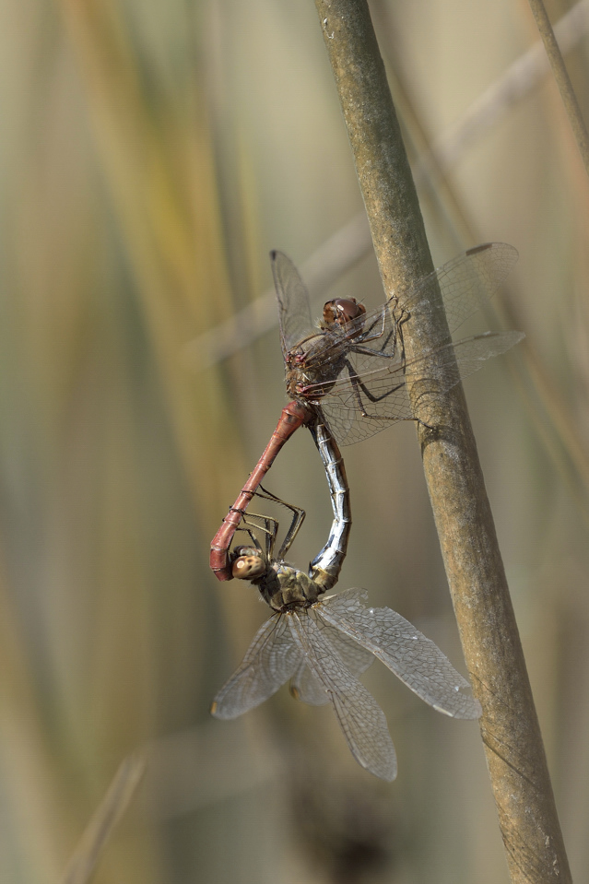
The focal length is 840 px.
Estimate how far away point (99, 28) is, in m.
0.126
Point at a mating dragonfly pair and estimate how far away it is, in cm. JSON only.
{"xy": [347, 412], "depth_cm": 11.4}
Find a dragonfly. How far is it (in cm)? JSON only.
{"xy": [371, 359], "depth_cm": 10.9}
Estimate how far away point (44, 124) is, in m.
0.132
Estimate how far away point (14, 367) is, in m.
0.134
